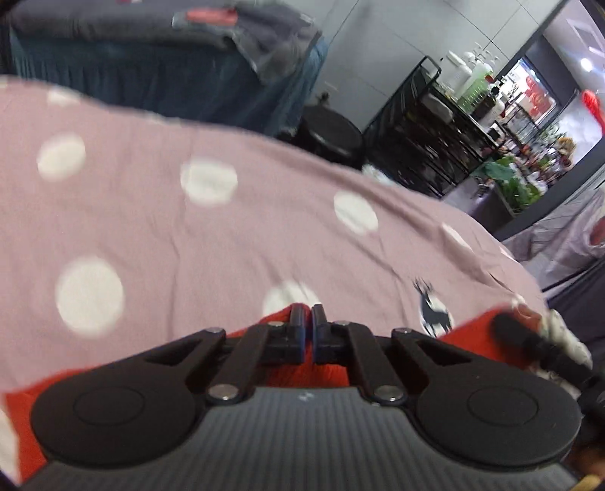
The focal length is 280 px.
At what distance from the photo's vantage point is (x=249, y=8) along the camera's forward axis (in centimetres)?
56.5

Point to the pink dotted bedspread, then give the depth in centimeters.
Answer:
(151, 212), 25.6 centimeters

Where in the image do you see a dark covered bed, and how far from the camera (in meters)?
(151, 60), 0.558 meters

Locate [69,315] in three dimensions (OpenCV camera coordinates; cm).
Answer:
(-19.5, 6.2, 16.5)

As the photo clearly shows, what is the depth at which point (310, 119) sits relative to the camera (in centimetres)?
97.4

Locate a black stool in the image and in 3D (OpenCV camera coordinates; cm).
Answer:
(329,132), at (9.2, -40.3, 98.6)

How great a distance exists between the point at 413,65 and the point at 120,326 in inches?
53.66

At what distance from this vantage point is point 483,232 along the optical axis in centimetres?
47.4

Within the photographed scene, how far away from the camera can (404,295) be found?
32.4 cm

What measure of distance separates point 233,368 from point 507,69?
4.862ft

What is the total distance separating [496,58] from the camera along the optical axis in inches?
32.75

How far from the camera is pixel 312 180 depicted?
1.239ft

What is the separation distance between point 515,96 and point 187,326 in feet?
14.644

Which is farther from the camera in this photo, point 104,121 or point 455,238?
point 455,238

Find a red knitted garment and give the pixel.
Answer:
(287,374)

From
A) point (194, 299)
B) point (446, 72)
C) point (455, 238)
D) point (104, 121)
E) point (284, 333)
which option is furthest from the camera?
point (446, 72)

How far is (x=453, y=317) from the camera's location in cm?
33.7

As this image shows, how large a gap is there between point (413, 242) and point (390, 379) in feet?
1.145

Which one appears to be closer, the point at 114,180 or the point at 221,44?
the point at 114,180

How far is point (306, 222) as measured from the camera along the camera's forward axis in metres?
0.331

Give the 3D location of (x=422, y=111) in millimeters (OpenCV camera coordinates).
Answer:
(379, -418, 779)
